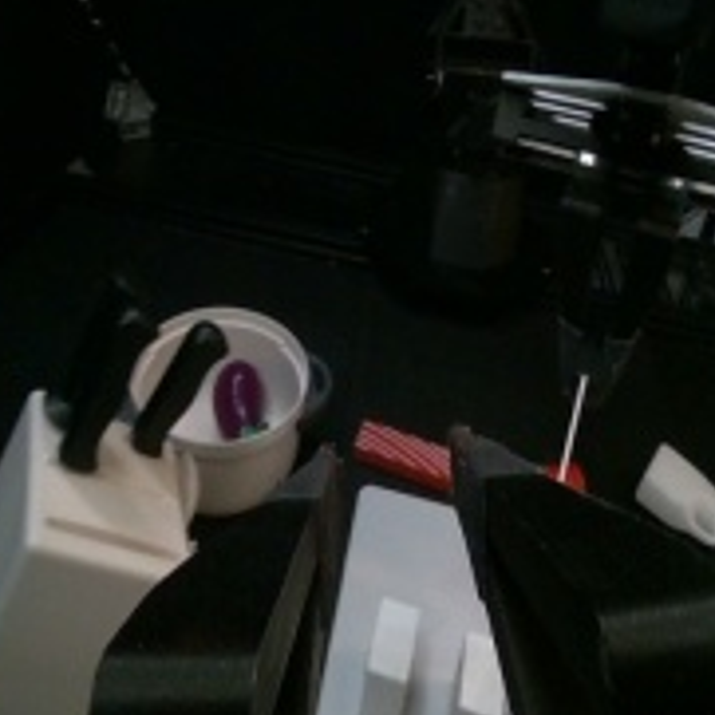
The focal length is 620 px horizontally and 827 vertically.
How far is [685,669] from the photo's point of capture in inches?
2.73

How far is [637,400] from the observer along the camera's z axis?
57.2 cm

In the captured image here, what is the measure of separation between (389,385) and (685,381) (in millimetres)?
304

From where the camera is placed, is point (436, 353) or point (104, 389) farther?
point (436, 353)

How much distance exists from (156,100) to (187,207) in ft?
0.734

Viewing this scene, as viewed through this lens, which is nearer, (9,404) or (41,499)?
(41,499)

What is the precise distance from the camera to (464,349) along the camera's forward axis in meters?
0.595

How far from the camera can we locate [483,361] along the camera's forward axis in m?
0.586

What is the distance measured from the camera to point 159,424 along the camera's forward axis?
0.292 metres

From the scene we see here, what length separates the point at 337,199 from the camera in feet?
2.597

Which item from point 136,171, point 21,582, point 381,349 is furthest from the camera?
point 136,171

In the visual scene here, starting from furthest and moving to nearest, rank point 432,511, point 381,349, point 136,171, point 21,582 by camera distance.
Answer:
point 136,171 → point 381,349 → point 432,511 → point 21,582

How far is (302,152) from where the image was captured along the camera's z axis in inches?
33.09

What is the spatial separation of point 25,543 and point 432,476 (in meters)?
0.303

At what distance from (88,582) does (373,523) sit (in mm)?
235

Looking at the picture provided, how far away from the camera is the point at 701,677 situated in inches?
2.73

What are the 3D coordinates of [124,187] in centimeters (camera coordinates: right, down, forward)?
(-26.6, -14.6, 72.1)

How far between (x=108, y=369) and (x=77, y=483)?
3.6cm

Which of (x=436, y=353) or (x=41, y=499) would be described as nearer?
(x=41, y=499)

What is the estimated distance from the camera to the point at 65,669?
0.243 m

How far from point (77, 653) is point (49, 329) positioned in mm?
358

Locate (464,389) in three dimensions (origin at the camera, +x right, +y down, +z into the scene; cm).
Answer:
(9.6, 2.1, 55.5)

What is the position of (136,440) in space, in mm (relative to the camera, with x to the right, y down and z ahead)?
(-101, 29, 289)
